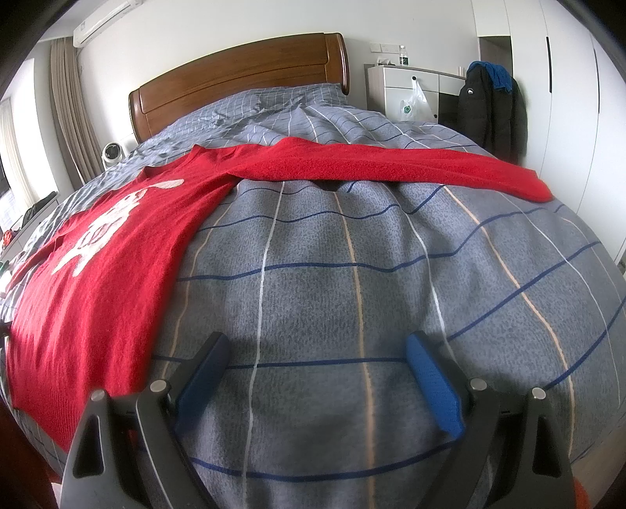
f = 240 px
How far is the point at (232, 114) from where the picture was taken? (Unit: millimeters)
1023 mm.
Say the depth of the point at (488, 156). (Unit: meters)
0.21 m.
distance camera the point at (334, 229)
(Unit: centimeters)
14 cm.
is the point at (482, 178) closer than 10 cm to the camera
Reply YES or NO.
NO.
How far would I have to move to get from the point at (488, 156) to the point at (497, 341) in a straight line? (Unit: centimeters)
25 cm.
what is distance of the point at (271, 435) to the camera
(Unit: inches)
3 in.
